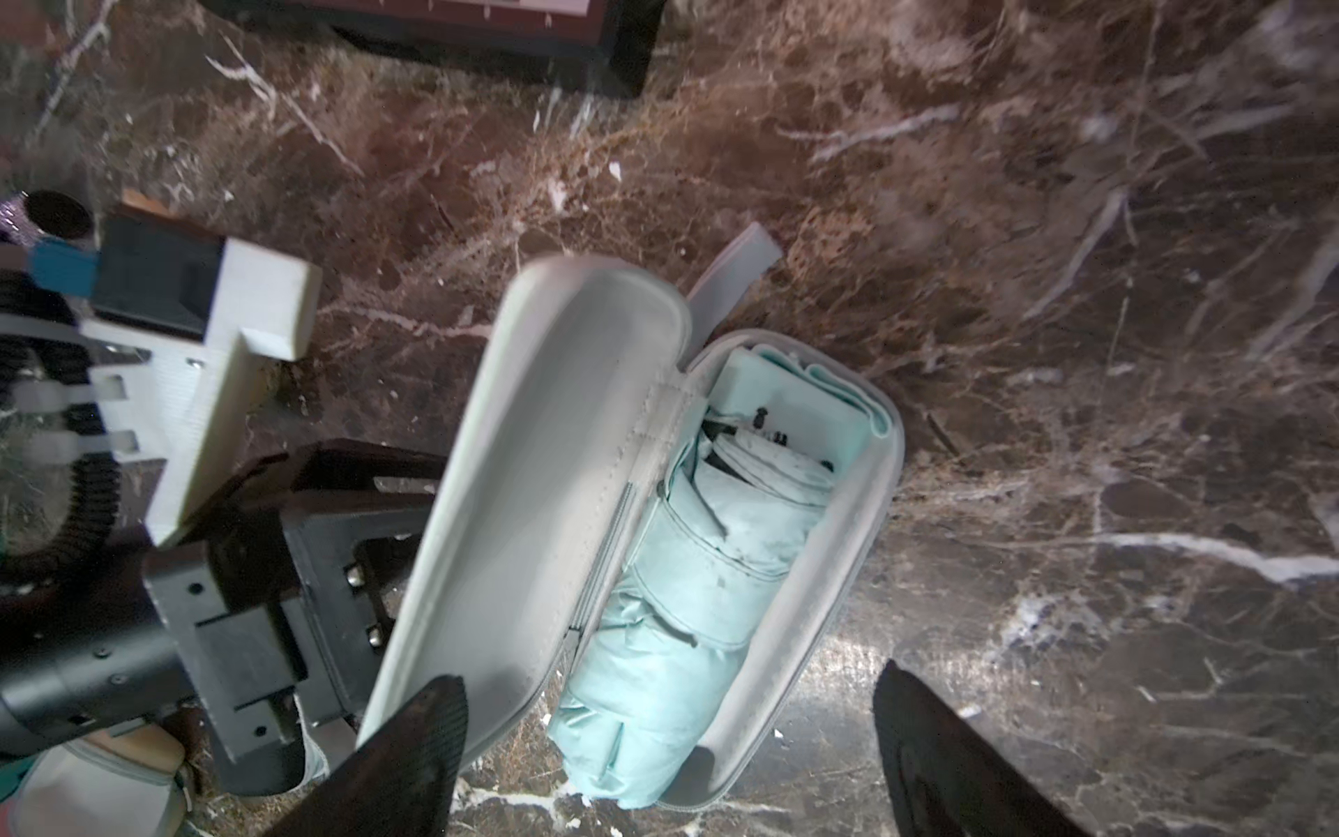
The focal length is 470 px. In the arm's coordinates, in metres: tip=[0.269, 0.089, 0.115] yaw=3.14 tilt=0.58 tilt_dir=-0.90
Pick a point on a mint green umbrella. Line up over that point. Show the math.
Mint green umbrella: at (688, 579)
Where the gripper would land: (736, 596)
Offset right in the image: about -0.014 m
Offset up in the image: about 0.005 m
Image right, in the arm's axes = (cos(yaw), sin(yaw)) = (cos(3.14), sin(3.14)) = (-1.000, 0.002)
Image up, in the arm's axes = (-sin(yaw), cos(yaw)) = (-0.002, -1.000)
Move = offset right * image right + offset up * image up = -0.014 * (-1.000, 0.002) + 0.005 * (-0.002, -1.000) = (0.014, -0.005) m
Goal = tip + move = (0.269, 0.089) + (0.014, -0.005) = (0.283, 0.084) m
Length of the move = sqrt(0.014^2 + (-0.005)^2) = 0.015 m
Lined up before the move (within 0.02 m)? 0.015 < 0.02, so yes
